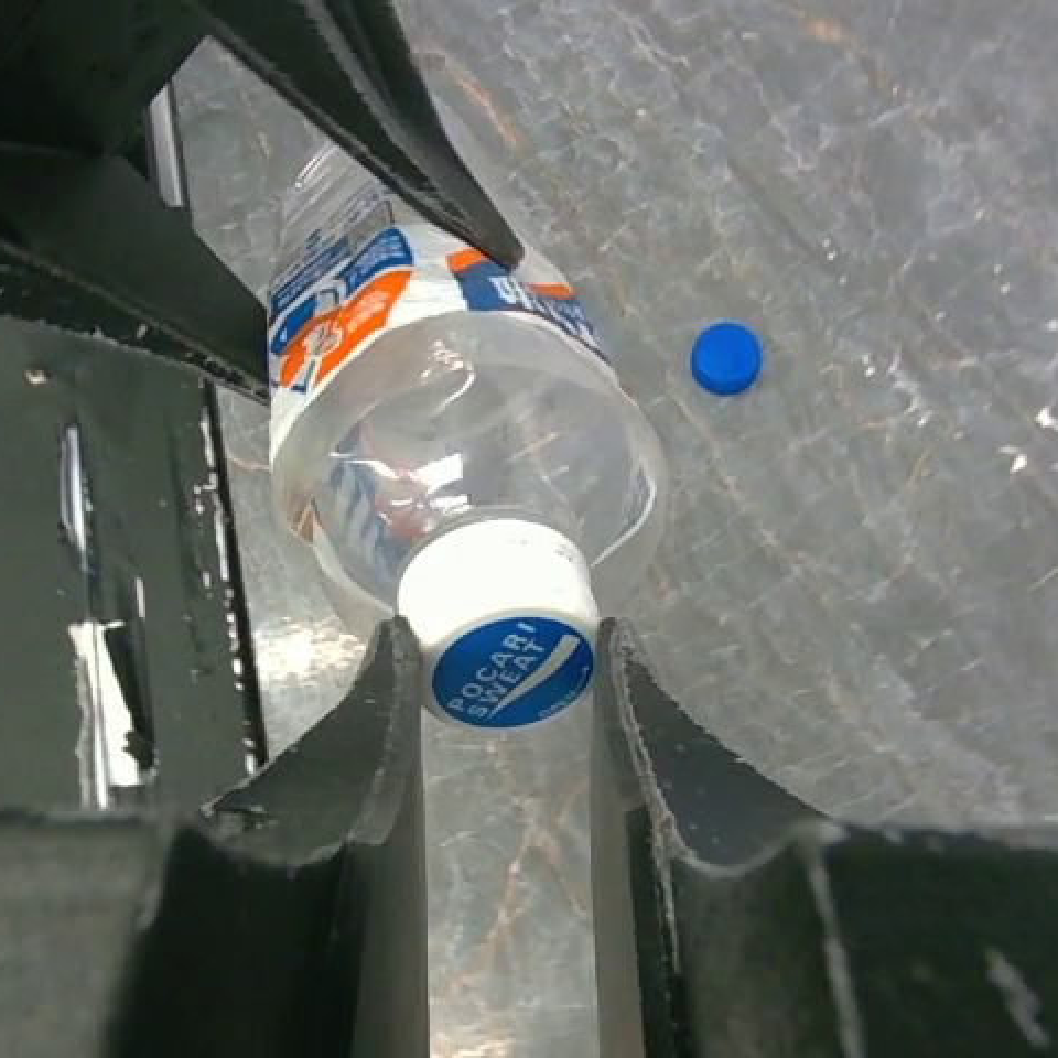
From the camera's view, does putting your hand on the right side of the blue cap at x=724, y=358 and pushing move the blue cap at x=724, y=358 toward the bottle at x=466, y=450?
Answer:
yes
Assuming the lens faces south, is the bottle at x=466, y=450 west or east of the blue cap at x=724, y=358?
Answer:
east
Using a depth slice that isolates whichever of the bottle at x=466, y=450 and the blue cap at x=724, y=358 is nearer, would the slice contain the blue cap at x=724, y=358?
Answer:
no
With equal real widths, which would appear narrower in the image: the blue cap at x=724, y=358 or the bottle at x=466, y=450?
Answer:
the blue cap
